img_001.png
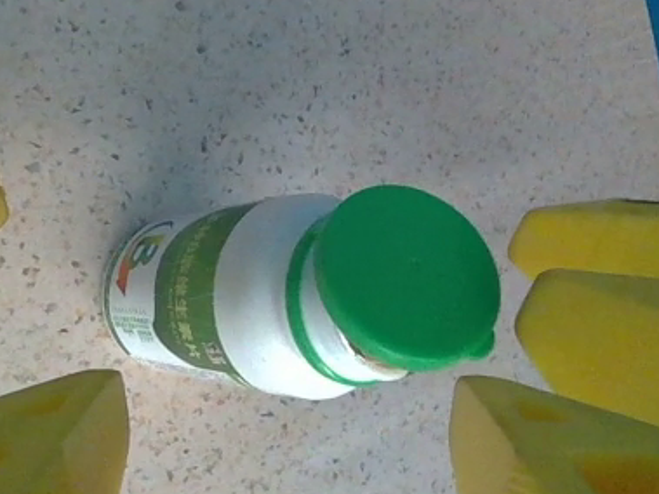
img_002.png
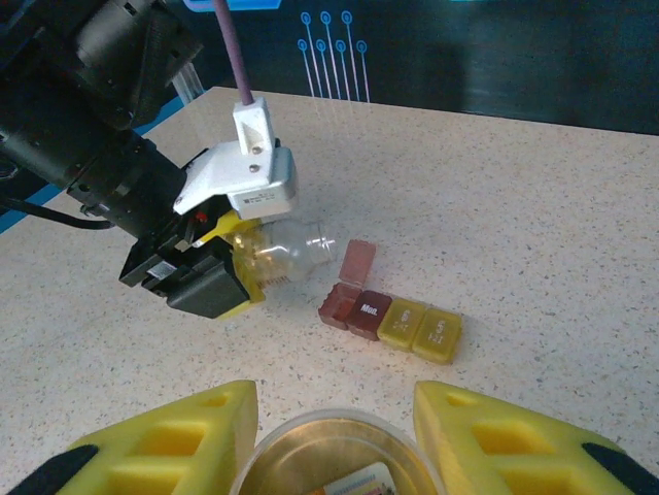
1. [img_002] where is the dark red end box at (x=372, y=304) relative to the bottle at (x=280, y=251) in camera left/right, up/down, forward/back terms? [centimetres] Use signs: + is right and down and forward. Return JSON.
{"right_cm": 7.2, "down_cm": 4.4, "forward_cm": 4.3}
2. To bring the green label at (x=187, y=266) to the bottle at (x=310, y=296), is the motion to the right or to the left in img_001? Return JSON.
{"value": "right"}
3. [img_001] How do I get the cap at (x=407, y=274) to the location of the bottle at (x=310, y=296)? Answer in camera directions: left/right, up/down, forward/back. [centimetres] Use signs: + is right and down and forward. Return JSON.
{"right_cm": -2.0, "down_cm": 0.5, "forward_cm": 0.3}
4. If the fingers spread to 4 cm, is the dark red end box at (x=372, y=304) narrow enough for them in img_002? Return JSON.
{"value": true}
